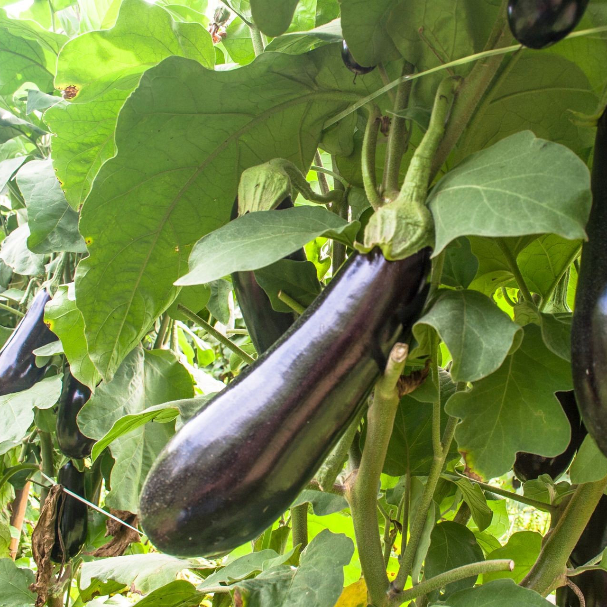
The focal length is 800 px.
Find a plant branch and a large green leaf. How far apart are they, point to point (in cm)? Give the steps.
Plant branch: at (397, 134), depth ~ 42.9 cm
Large green leaf: at (188, 178), depth ~ 46.6 cm
Offset across the image ~ 12.0 cm
Depth offset = 46.6 - 42.9 = 3.7 cm
Straight-line distance = sqrt(offset across the image**2 + depth offset**2) = sqrt(12.0**2 + 3.7**2) = 12.6 cm
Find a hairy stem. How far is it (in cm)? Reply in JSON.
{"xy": [564, 537], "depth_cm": 50.4}
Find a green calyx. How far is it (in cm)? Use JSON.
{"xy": [411, 199], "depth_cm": 36.8}
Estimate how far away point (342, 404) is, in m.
0.354
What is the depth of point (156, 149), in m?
0.441
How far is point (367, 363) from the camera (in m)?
0.359
